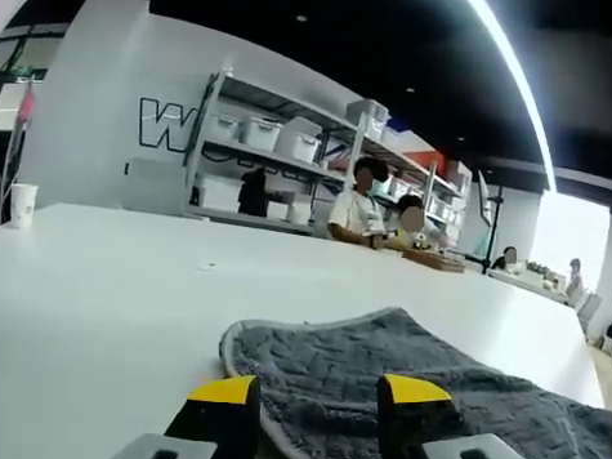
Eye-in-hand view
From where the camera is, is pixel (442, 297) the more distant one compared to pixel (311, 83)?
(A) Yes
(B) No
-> (B) No
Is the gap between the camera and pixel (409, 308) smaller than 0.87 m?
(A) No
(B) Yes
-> (B) Yes
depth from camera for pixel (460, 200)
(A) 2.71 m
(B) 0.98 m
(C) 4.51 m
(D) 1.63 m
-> (C) 4.51 m
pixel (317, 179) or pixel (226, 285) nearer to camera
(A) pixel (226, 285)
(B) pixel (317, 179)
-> (A) pixel (226, 285)
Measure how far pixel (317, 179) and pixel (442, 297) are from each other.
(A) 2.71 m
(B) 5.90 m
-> (A) 2.71 m
